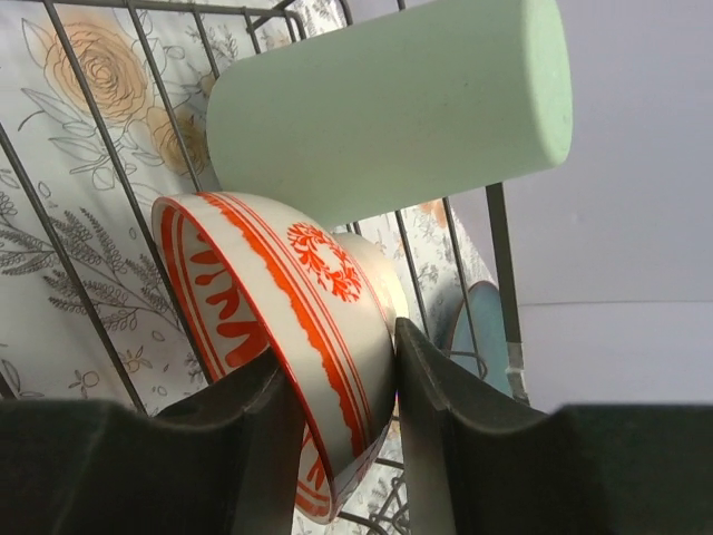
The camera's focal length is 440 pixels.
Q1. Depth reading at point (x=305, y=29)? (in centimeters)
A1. Approximately 27.9 centimeters.

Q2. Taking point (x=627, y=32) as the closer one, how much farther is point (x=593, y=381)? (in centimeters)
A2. Approximately 23.5 centimeters.

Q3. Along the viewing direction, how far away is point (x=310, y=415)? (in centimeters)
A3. Approximately 9.7 centimeters.

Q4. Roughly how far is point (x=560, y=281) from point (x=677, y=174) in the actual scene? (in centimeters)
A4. Approximately 20.9 centimeters.

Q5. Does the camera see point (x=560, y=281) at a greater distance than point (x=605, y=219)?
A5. Yes.

